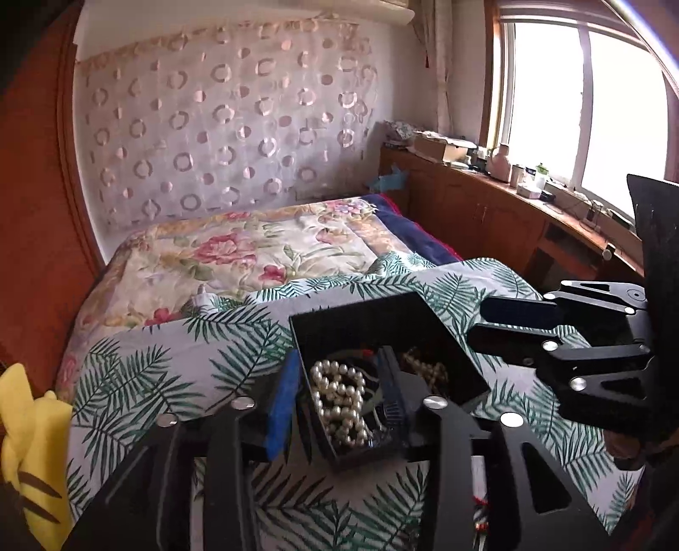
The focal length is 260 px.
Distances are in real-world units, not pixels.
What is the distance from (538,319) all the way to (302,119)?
2010 millimetres

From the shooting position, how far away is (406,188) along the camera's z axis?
179.4cm

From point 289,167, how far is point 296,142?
0.676ft

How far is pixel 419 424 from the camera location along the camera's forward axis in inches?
2.77

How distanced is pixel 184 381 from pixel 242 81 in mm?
1933

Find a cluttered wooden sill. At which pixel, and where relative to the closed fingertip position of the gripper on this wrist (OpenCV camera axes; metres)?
[509,191], offset (0.920, -0.560, 0.986)

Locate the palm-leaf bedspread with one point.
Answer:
(178, 365)

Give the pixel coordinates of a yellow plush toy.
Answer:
[34, 449]

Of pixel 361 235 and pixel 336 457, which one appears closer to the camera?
pixel 336 457

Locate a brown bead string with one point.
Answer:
(429,371)

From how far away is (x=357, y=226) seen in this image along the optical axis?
1.16m

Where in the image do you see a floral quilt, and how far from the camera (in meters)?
(255, 250), 0.965 meters

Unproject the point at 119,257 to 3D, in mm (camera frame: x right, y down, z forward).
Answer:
(-975, -139, 850)

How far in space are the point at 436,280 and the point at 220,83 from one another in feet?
6.23

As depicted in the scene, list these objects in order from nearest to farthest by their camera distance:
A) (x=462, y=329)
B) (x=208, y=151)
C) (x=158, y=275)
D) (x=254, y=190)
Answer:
(x=462, y=329) < (x=158, y=275) < (x=208, y=151) < (x=254, y=190)

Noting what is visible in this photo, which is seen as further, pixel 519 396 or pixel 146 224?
pixel 146 224

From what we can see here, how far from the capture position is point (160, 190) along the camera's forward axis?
1.49 metres

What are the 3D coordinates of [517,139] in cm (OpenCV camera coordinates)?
(130.2, -108.6, 133.5)

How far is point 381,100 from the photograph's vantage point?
1721mm

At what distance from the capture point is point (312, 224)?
3.840ft

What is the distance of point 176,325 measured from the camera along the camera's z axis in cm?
27.2

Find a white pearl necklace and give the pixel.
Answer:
(340, 399)

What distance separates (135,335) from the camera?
0.25m
